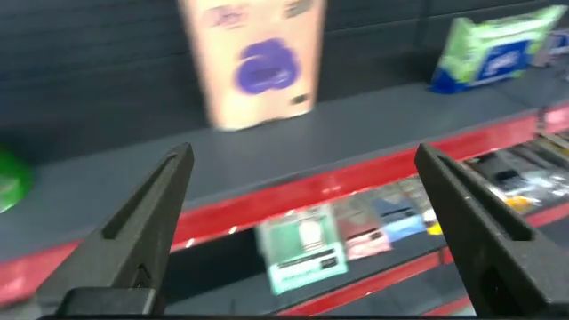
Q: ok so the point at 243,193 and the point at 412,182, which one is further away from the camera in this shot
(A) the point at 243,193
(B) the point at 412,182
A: (B) the point at 412,182
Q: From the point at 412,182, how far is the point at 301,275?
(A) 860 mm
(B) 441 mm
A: (B) 441 mm
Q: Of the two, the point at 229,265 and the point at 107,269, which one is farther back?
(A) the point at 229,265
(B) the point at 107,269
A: (A) the point at 229,265
